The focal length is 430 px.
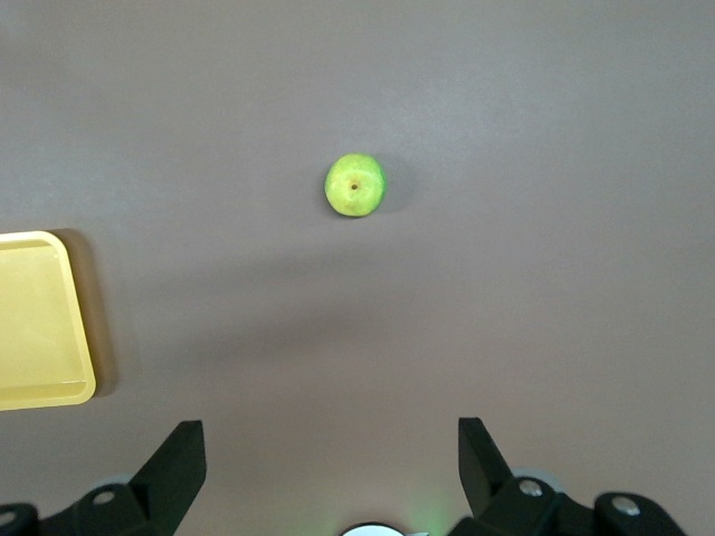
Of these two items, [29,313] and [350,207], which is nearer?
[350,207]

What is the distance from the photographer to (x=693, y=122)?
0.562 metres

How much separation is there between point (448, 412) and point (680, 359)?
1.147 ft

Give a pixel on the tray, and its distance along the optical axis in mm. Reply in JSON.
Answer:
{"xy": [39, 325], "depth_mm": 656}

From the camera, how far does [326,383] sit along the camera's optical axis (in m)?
0.660

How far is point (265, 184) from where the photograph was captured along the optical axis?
1.970ft

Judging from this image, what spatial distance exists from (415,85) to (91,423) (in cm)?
71.7

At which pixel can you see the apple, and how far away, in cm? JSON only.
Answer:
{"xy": [355, 184], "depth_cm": 54.4}

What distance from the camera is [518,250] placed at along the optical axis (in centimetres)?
60.6

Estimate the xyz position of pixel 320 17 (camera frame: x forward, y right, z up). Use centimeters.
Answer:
(55.2, -5.2, 32.5)

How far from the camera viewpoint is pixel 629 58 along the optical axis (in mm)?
549

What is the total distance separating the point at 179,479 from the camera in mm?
128

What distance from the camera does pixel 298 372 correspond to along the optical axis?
2.159 feet

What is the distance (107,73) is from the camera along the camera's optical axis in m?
0.576

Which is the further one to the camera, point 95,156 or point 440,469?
point 440,469

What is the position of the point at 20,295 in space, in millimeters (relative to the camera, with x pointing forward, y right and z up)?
(647, -513, -39)

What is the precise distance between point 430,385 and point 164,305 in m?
0.417

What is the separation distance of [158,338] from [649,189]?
736mm
